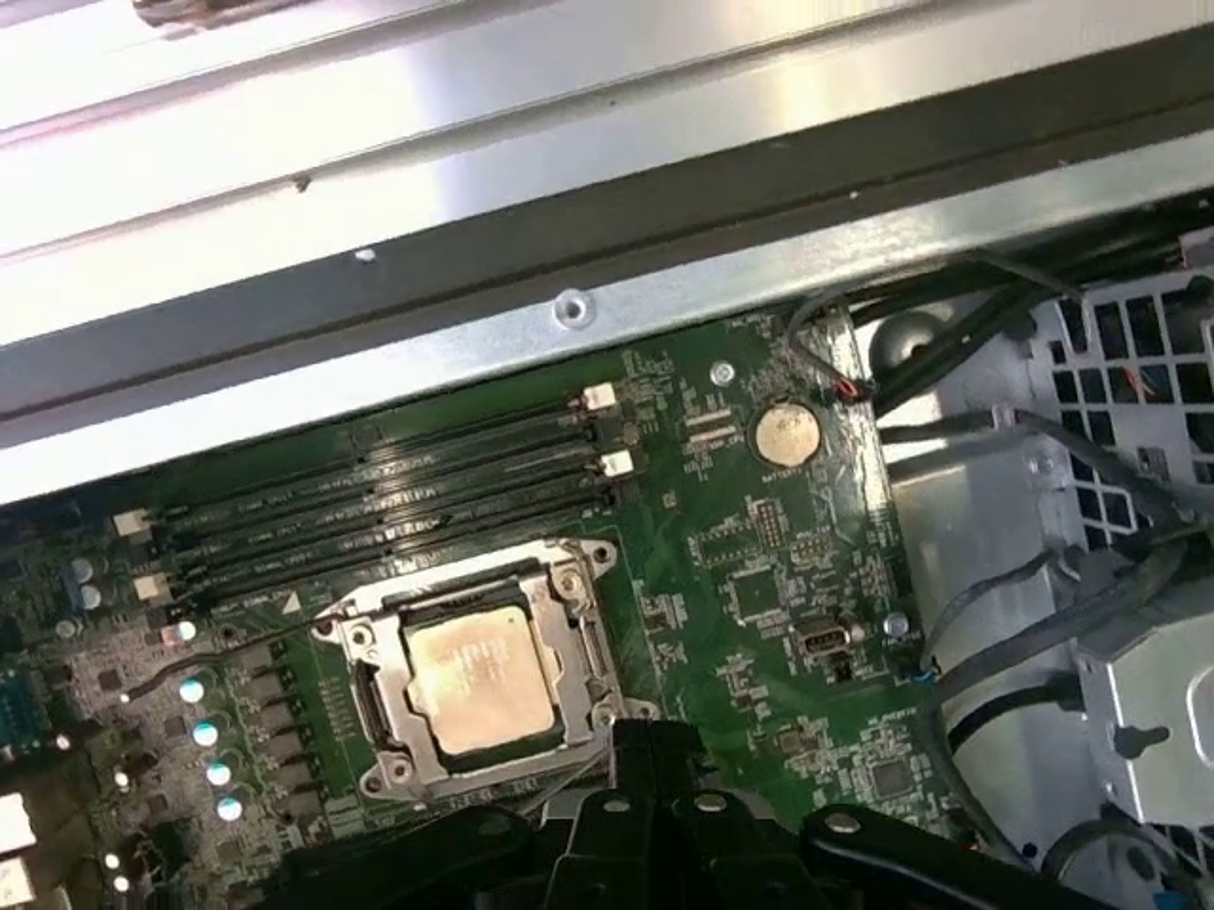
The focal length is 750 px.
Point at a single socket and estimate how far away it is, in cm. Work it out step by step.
Location: (571, 636)
Edges: (357, 710), (602, 645)
Size in the image = sqrt((602 - 357)^2 + (710 - 645)^2) = 253 px
Real size: about 8.3 cm
Depth = focal length * real size / size in the image = 750 * 8.3 / 253 = 24.6 cm
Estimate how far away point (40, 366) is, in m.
0.091
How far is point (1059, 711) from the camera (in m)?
0.267
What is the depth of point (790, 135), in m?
0.089
